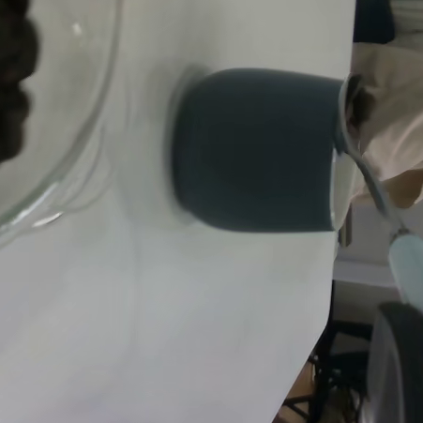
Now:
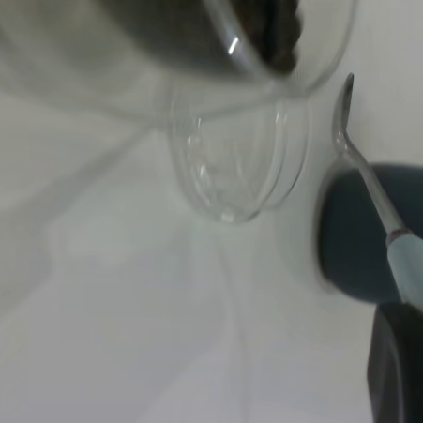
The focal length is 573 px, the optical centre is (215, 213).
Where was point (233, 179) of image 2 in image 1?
[42, 162]
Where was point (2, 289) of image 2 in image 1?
out of view
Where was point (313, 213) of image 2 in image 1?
[159, 151]
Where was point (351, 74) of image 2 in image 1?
out of view
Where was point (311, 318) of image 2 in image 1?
[175, 256]
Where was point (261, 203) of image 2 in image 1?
[89, 171]
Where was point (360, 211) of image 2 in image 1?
[208, 149]
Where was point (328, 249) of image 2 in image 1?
[181, 190]
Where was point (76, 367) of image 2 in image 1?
out of view
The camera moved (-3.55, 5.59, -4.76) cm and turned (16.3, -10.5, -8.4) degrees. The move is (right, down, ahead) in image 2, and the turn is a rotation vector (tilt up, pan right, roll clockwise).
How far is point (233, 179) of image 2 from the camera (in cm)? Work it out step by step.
Same point in image 1: (42, 162)
Lens distortion: small
Without the rotation = (42, 162) rotated by (-16.3, 10.5, 8.4) degrees = (148, 309)
Shift in y = 309 − 179 = 130 px
Pixels from centre = 309 − 213 = 96 px
Depth = (focal length × move down − pixels from centre × move ahead) / shift = (573 × 5.59 − 96 × (-4.76)) / 130 = (3203.07 − (-456.96)) / 130 = 3660.03 / 130 = 28.2 cm
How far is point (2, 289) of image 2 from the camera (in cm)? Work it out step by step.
Same point in image 1: out of view, so can't triangulate
Depth by eye ≈ 17.9 cm
